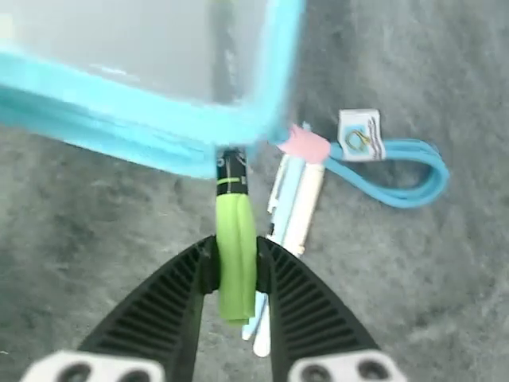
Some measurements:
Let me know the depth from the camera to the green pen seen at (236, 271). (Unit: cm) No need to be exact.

13 cm

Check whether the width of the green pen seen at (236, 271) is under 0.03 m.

Yes

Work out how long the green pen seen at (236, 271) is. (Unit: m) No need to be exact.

0.06 m

